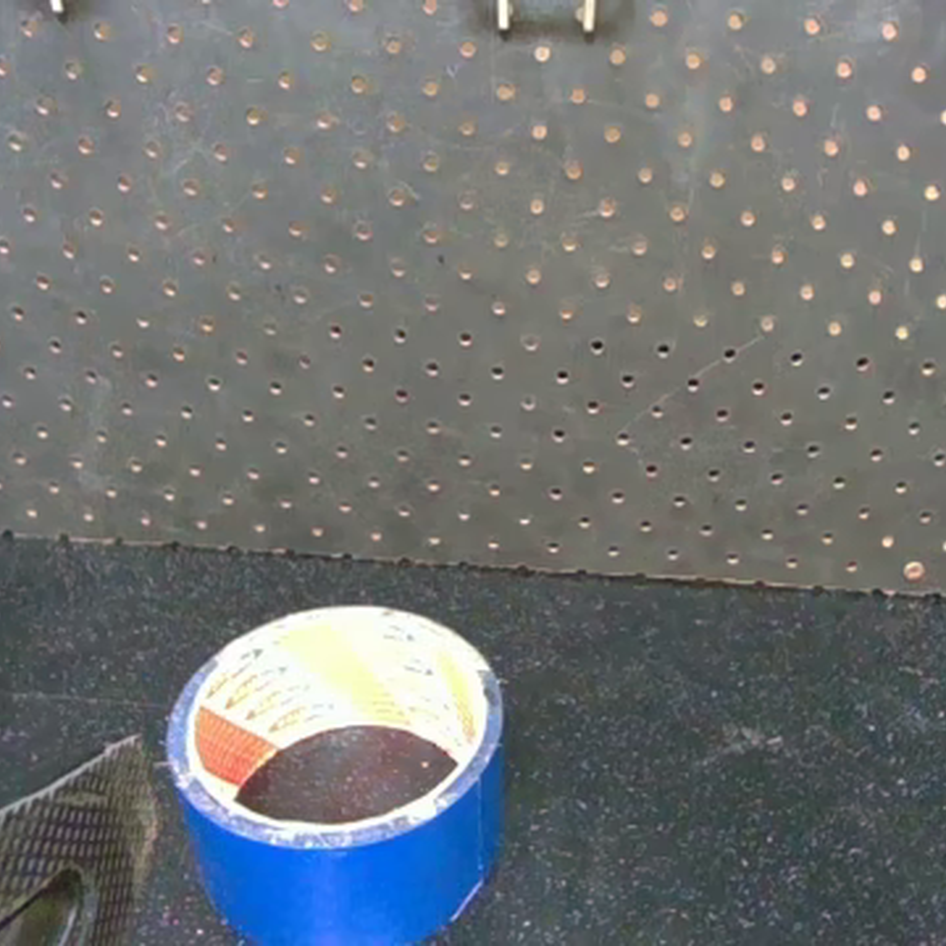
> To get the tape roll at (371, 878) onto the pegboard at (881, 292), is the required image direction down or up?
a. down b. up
b
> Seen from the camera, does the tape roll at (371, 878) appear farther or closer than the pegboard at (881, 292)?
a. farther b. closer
b
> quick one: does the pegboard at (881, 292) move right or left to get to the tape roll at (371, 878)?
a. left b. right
a
